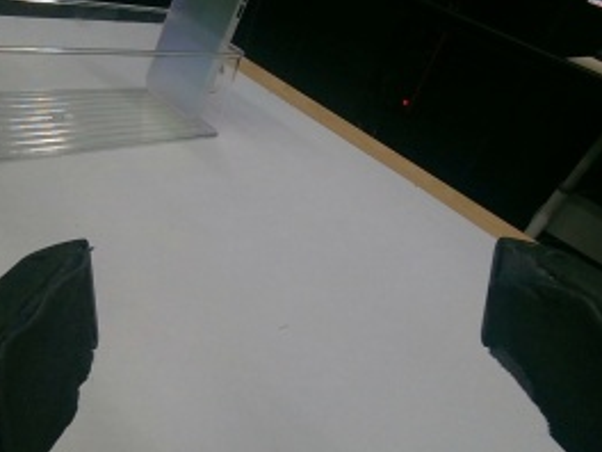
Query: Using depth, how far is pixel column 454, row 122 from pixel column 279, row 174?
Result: 62.4 in.
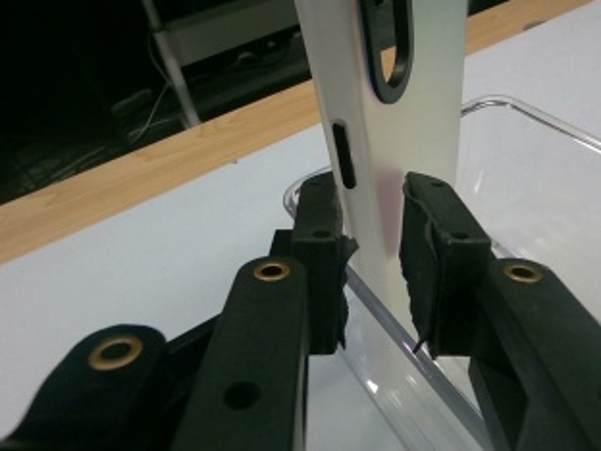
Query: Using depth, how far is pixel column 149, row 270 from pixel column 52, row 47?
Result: 54.8 in.
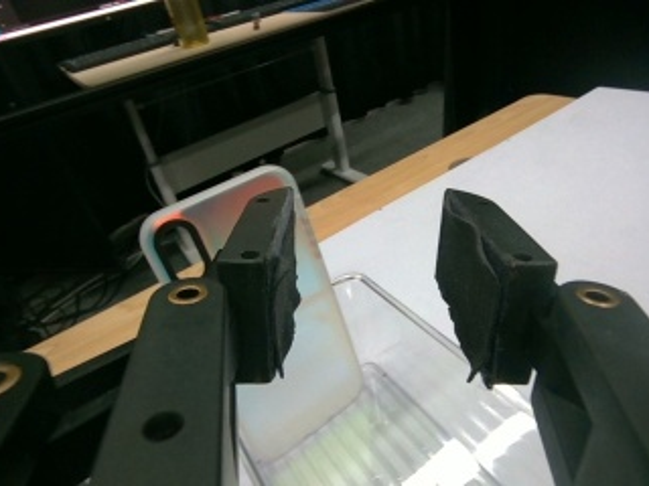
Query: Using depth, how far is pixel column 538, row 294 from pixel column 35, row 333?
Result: 69.0 in.
